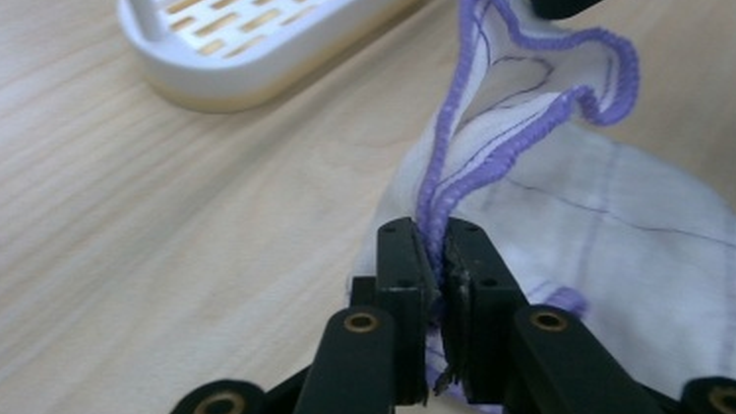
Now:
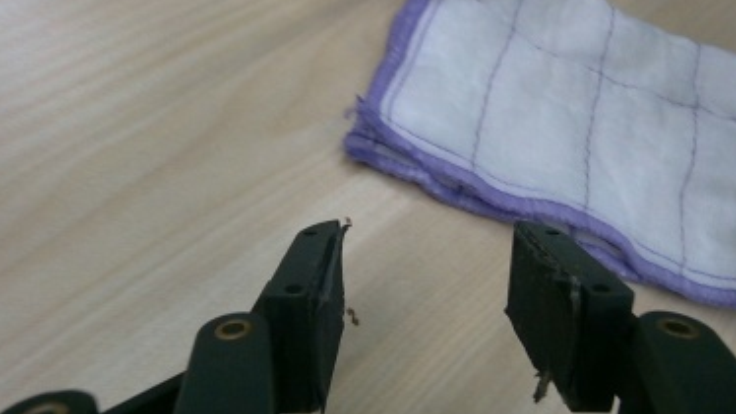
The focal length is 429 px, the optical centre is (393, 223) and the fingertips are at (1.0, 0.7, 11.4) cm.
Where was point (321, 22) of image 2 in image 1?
[250, 167]
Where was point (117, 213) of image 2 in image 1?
out of view
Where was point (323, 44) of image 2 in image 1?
[255, 194]
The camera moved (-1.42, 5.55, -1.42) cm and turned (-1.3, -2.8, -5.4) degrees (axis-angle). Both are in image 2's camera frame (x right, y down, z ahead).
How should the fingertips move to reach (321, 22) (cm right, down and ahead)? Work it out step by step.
In image 1: (250, 167)
Lens distortion: small
Corrected for the turn = (250, 167) rotated by (1.3, 2.8, 5.4) degrees = (279, 146)
Parallax in y = 146 - 22 = 124 px
Pixels from centre = 146 - 223 = -77 px
Depth = (focal length × move down - pixels from centre × move ahead) / parallax = (429 × 5.55 - (-77) × (-1.42)) / 124 = (2380.95 - 109.34) / 124 = 2271.61 / 124 = 18.3 cm
Right of the camera = (x - centre x) × depth / focal length = (321 - 393) × 18.3 / 429 = -3.1 cm
Down from the camera = (y - centre y) × depth / focal length = (22 - 223) × 18.3 / 429 = -8.6 cm
Offset = (right, down, depth) - fingertips = (-3.1, -8.6, 18.3) - (1.0, 0.7, 11.4) = (-4.1, -9.3, 6.9) cm
Would closing now pinch that exact spot? no
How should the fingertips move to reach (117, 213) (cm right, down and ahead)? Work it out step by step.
In image 1: out of view, so can't triangulate
Depth by eye ≈ 13.4 cm
Right of the camera = (x - centre x) × depth / focal length = (117 - 393) × 13.4 / 429 = -8.6 cm
Down from the camera = (y - centre y) × depth / focal length = (213 - 223) × 13.4 / 429 = -0.3 cm
Offset = (right, down, depth) - fingertips = (-8.6, -0.3, 13.4) - (1.0, 0.7, 11.4) = (-9.6, -1.0, 2.0) cm
Would closing now pinch that exact spot? no
